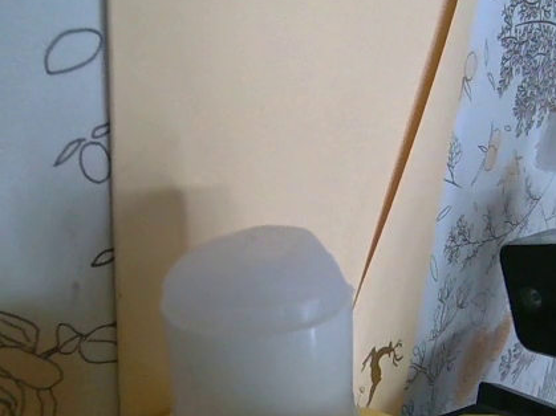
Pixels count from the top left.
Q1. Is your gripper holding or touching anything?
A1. I can't tell for sure, because only a dark part is visible at the right edge and nothing is clearly in its grasp.

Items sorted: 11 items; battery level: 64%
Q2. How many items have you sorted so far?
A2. 11 items

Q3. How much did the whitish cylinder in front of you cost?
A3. I can't tell from the photo.

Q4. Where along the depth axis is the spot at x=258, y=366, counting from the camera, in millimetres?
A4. Roughly 52 millimeters.

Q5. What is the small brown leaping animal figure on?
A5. It is on the pale cream-coloured surface behind the whitish cylinder.

